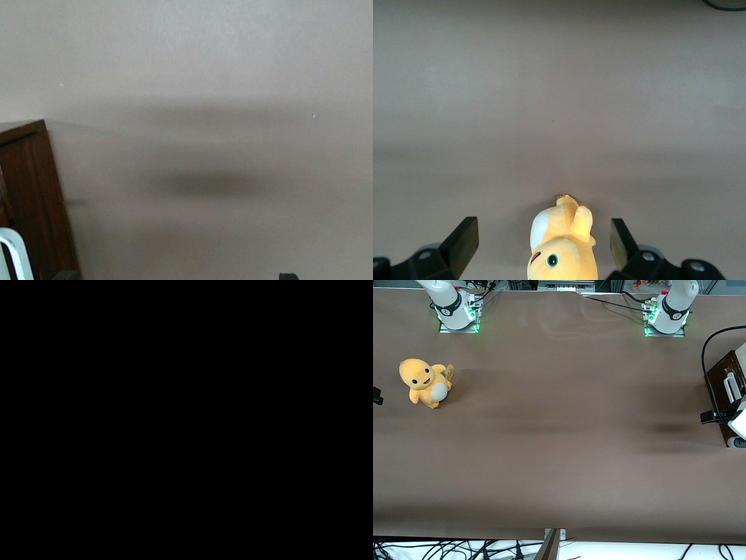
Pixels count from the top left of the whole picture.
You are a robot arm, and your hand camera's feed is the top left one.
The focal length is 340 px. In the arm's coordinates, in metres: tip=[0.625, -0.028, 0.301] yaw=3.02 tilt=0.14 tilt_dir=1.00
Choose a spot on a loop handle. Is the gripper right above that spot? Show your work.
Loop handle: at (1, 266)
Going straight down, the gripper lands at: (204, 126)
Offset right in the image ≈ -0.203 m
Offset up in the image ≈ -0.111 m
Image right, in the arm's axes = (cos(yaw), sin(yaw)) = (cos(3.02), sin(3.02)) = (-0.993, 0.121)
Image up, in the arm's axes = (-sin(yaw), cos(yaw)) = (-0.121, -0.993)
Move = offset right × image right + offset up × image up = -0.203 × (-0.993, 0.121) + (-0.111) × (-0.121, -0.993) = (0.215, 0.086) m
New position = tip + move = (0.625, -0.028) + (0.215, 0.086) = (0.840, 0.058) m
Distance to move = √(0.215² + 0.086²) = 0.232 m
Lined up (within 0.02 m)? 0.232 ≥ 0.02, so no
